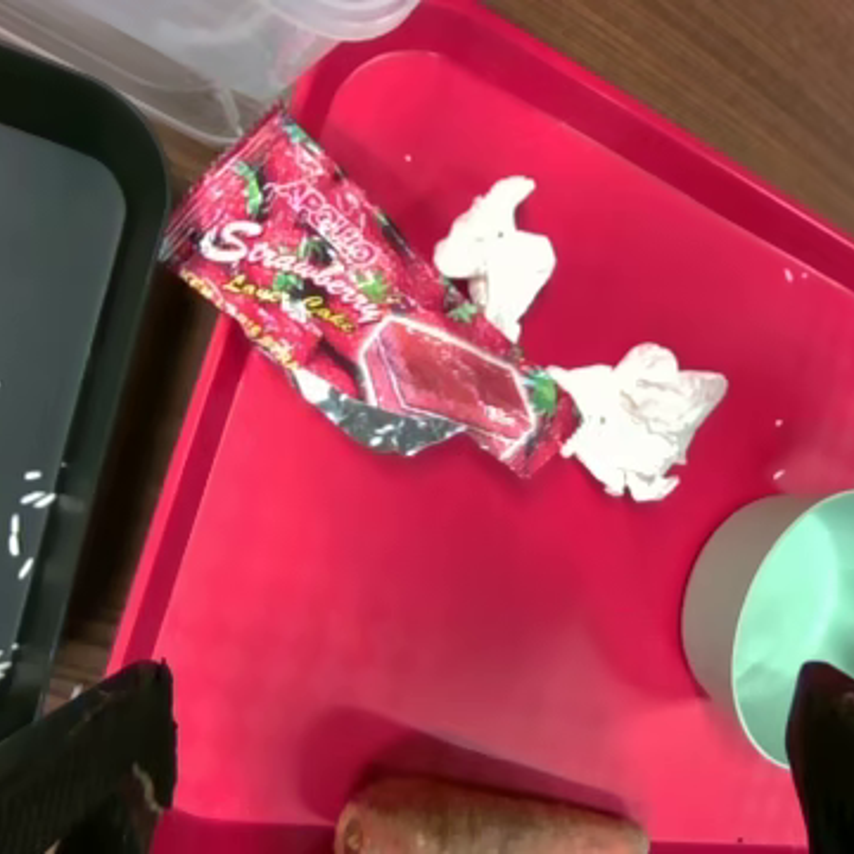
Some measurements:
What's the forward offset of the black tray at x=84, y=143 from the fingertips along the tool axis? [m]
0.15 m
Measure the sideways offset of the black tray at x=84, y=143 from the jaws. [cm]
left: 11 cm
